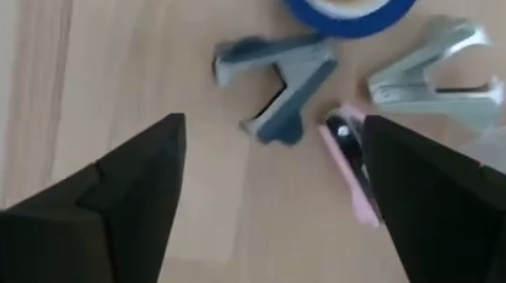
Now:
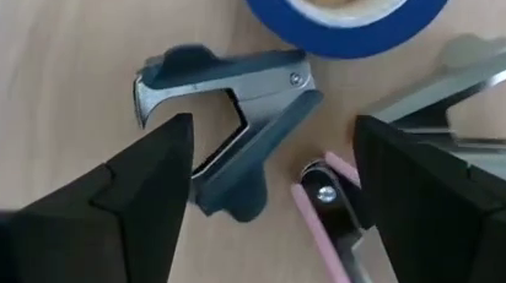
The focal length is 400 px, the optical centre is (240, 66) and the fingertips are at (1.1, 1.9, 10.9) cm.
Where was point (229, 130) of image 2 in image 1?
[276, 89]
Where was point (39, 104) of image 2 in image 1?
[146, 73]
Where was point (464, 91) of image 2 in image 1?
[436, 56]
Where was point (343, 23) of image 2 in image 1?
[348, 16]
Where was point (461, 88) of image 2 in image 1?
[433, 54]
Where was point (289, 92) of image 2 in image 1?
[315, 62]
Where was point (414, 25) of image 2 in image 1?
[397, 13]
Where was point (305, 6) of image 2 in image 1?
[324, 3]
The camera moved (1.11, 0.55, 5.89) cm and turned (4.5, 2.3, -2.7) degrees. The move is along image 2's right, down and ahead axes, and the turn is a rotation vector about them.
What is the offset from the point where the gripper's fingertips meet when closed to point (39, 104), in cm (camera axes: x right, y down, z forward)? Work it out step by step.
Same point in image 1: (146, 73)
Lens distortion: small
Corrected for the turn = (146, 73) rotated by (-4.5, -2.3, 2.7) degrees = (127, 100)
Shift in x = 127 - 39 = 88 px
Pixels from centre = 127 - 240 = -113 px
Depth = (focal length × move right - pixels from centre × move ahead) / shift = (400 × 1.11 - (-113) × 5.89) / 88 = (444 - (-665.57)) / 88 = 1109.57 / 88 = 12.6 cm
Right of the camera = (x - centre x) × depth / focal length = (39 - 240) × 12.6 / 400 = -6.3 cm
Down from the camera = (y - centre y) × depth / focal length = (104 - 66) × 12.6 / 400 = 1.2 cm
Offset = (right, down, depth) - fingertips = (-6.3, 1.2, 12.6) - (1.1, 1.9, 10.9) = (-7.4, -0.7, 1.7) cm
Between the fingers? no
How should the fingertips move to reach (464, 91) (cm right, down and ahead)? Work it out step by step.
Same point in image 1: (436, 56)
Lens distortion: small
Corrected for the turn = (436, 56) rotated by (-4.5, -2.3, 2.7) degrees = (416, 96)
Shift in x = 416 - 464 = -48 px
Pixels from centre = 416 - 240 = 176 px
Depth = (focal length × move right - pixels from centre × move ahead) / shift = (400 × 1.11 - 176 × 5.89) / (-48) = (444 - 1036.64) / (-48) = -592.64 / (-48) = 12.3 cm
Right of the camera = (x - centre x) × depth / focal length = (464 - 240) × 12.3 / 400 = 6.9 cm
Down from the camera = (y - centre y) × depth / focal length = (91 - 66) × 12.3 / 400 = 0.8 cm
Offset = (right, down, depth) - fingertips = (6.9, 0.8, 12.3) - (1.1, 1.9, 10.9) = (5.8, -1.1, 1.4) cm
Between the fingers? no
